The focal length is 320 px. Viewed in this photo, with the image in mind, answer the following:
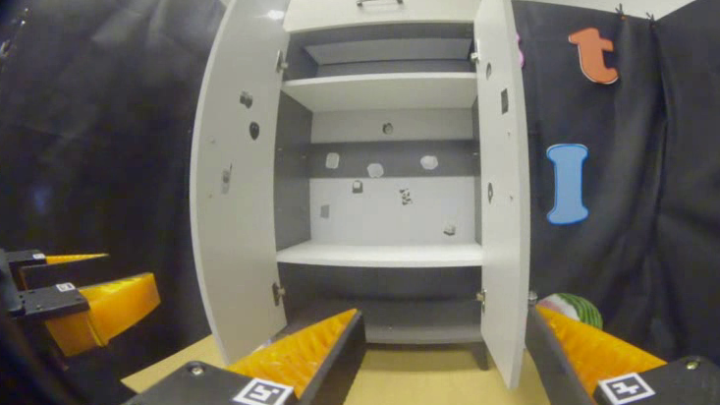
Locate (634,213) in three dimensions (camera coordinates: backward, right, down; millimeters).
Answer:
(-802, 952, 66)

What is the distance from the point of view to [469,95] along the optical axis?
2.385 ft

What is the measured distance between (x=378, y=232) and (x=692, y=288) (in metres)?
1.136

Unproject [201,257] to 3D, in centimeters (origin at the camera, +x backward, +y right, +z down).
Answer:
(-45.0, -25.5, 9.8)

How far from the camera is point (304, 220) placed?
0.897 m

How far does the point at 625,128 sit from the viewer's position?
2.553 ft

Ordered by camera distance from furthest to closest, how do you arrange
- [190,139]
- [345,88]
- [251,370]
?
[190,139], [345,88], [251,370]

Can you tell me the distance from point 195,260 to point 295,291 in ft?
1.303

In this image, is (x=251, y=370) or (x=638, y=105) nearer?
(x=251, y=370)

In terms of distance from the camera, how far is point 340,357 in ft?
0.382

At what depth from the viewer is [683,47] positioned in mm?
544

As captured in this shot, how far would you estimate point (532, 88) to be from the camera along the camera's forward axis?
34.30 inches

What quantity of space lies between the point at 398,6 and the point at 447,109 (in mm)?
377

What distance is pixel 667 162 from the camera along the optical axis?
715 millimetres

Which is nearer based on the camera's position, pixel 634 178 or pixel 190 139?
pixel 634 178

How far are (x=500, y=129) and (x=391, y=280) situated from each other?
666mm

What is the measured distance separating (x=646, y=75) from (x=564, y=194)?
652 mm

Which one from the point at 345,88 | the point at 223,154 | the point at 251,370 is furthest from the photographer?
the point at 345,88

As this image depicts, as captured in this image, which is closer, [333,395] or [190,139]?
[333,395]

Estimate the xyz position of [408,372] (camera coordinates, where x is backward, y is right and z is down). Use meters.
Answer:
(-0.688, 0.091, 0.487)

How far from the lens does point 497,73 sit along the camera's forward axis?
0.432 m

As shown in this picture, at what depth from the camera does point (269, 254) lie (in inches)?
26.18

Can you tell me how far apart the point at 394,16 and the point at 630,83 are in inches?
35.87
